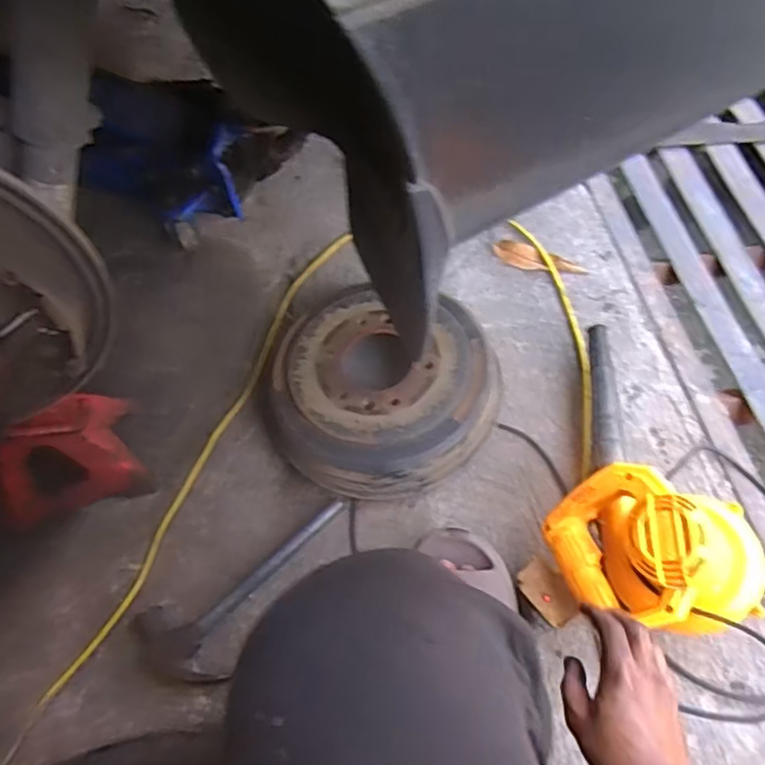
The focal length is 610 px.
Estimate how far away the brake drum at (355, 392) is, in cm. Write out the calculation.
Edges: (266, 392), (501, 392)
Physical span: about 32.4 cm
Apparent span = 501 - 266 = 235 px
Distance = focal length * physical span / apparent span = 610 * 32.4 / 235 = 84.1 cm
